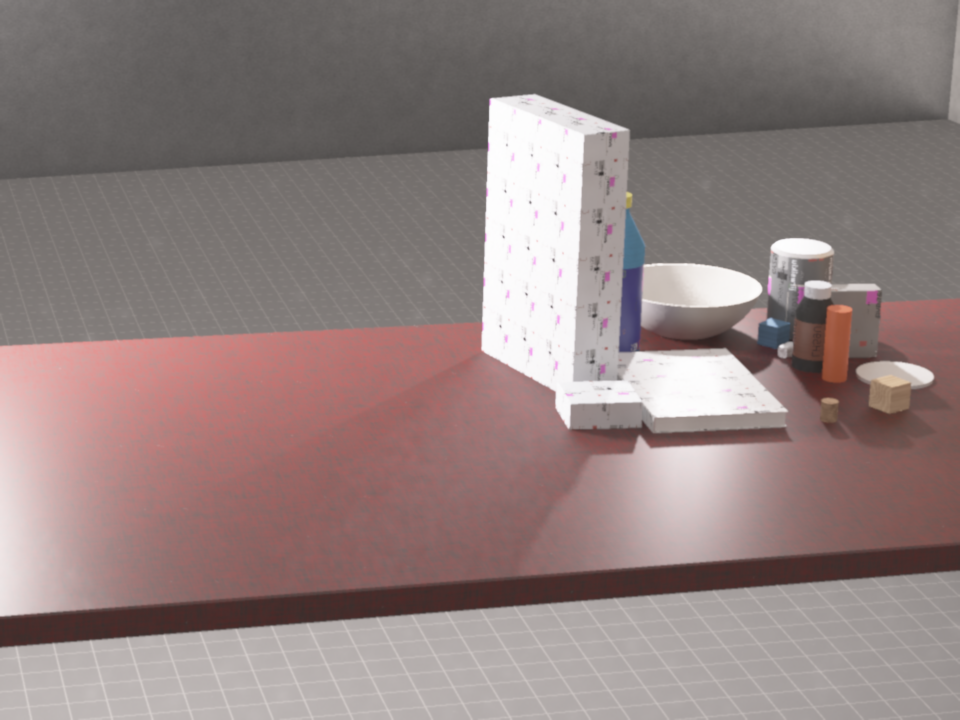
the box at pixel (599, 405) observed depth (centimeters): 264
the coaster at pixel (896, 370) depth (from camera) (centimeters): 286
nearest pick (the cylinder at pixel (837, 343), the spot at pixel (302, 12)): cylinder at pixel (837, 343)
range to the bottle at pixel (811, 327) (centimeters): 284
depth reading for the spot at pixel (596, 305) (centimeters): 272
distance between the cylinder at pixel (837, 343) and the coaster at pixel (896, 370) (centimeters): 10
